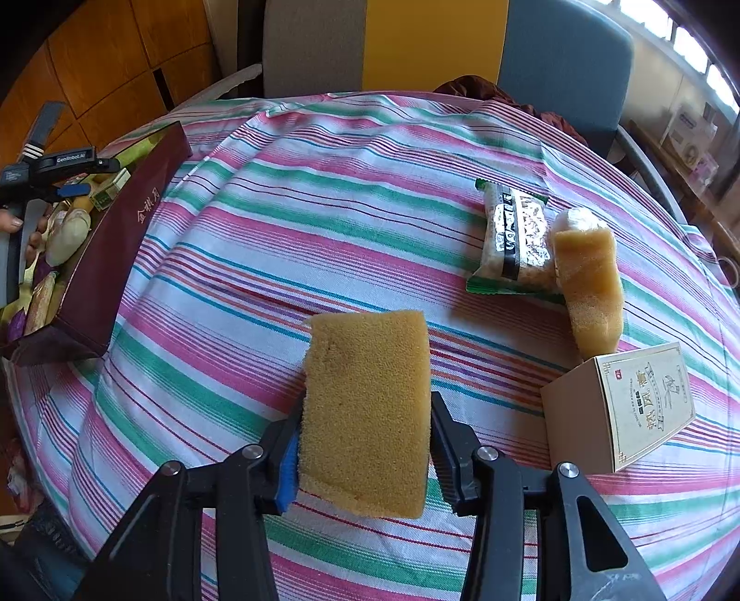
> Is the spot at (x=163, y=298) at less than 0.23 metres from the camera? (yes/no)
yes
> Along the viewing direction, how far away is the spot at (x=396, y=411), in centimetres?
9.5 centimetres
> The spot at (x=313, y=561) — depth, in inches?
3.8 inches
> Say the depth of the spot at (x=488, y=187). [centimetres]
18.2 centimetres
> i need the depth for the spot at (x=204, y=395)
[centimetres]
13.3 centimetres
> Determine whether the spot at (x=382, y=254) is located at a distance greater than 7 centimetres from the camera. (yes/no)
yes
